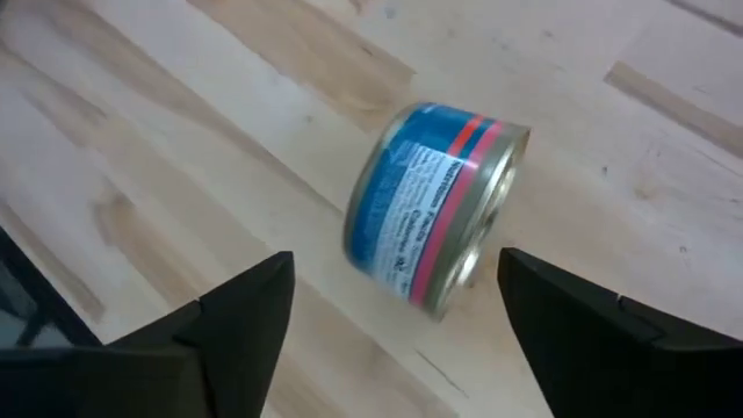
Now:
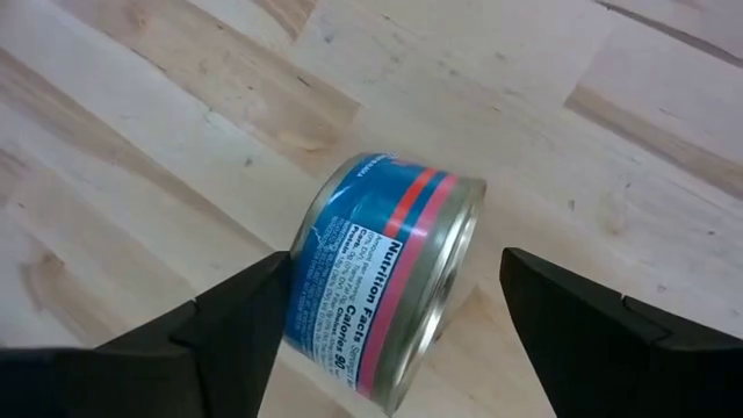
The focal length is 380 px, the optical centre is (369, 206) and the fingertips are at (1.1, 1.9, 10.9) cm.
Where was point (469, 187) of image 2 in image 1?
[514, 132]
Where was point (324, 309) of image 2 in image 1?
[391, 214]
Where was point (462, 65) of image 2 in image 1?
[512, 41]
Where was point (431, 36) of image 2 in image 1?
[485, 14]
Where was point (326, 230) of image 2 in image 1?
[398, 150]
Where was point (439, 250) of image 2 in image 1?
[487, 181]
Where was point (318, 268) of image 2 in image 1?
[389, 180]
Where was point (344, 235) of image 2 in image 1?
[413, 153]
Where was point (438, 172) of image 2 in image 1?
[486, 119]
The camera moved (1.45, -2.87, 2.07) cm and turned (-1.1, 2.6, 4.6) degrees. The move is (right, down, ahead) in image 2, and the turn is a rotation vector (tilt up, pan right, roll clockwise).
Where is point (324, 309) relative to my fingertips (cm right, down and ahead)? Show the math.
Same point in image 1: (391, 214)
Lens distortion: small
Without the rotation = (391, 214) rotated by (1.1, -2.6, -4.6) degrees = (374, 206)
Shift in y = 206 − 309 = -103 px
Pixels from centre = 206 − 206 = 0 px
Depth = (focal length × move down − pixels from centre × move ahead) ÷ shift = (380 × (-2.87) − 0 × 2.07) ÷ (-103) = (-1090.6 − 0) ÷ (-103) = -1090.6 ÷ (-103) = 10.6 cm
Right of the camera = (x − centre x) × depth ÷ focal length = (324 − 369) × 10.6 ÷ 380 = -1.3 cm
Down from the camera = (y − centre y) × depth ÷ focal length = (309 − 206) × 10.6 ÷ 380 = 2.9 cm
From the fingertips = (right, down, depth) − fingertips = (-1.3, 2.9, 10.6) − (1.1, 1.9, 10.9) = (-2.4, 1.0, -0.3) cm
Would closing now pinch that exact spot? maybe
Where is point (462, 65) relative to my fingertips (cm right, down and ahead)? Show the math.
Same point in image 1: (512, 41)
Lens distortion: small
Without the rotation = (512, 41) rotated by (1.1, -2.6, -4.6) degrees = (480, 25)
Shift in y = 25 − 65 = -40 px
Pixels from centre = 25 − 206 = -181 px
Depth = (focal length × move down − pixels from centre × move ahead) ÷ shift = (380 × (-2.87) − (-181) × 2.07) ÷ (-40) = (-1090.6 − (-374.67)) ÷ (-40) = -715.93 ÷ (-40) = 17.9 cm
Right of the camera = (x − centre x) × depth ÷ focal length = (462 − 369) × 17.9 ÷ 380 = 4.4 cm
Down from the camera = (y − centre y) × depth ÷ focal length = (65 − 206) × 17.9 ÷ 380 = -6.6 cm
From the fingertips = (right, down, depth) − fingertips = (4.4, -6.6, 17.9) − (1.1, 1.9, 10.9) = (3.3, -8.5, 7.0) cm
Would closing now pinch that exact spot? no
